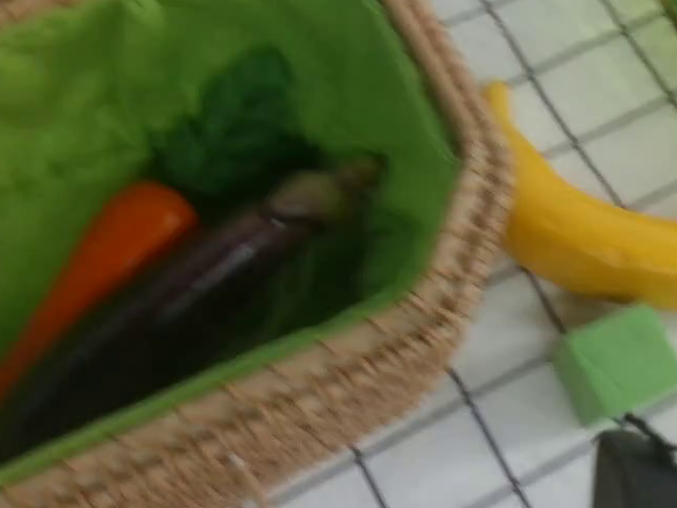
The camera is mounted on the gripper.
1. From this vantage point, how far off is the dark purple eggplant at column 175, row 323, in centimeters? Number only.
31.3
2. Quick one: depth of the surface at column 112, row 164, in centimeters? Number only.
34.6
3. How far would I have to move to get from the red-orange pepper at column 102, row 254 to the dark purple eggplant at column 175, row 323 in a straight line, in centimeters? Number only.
4.5
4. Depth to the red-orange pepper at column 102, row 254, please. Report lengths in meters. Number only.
0.337
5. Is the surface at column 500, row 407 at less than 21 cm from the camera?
No.
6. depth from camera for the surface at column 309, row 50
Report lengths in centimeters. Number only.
31.9
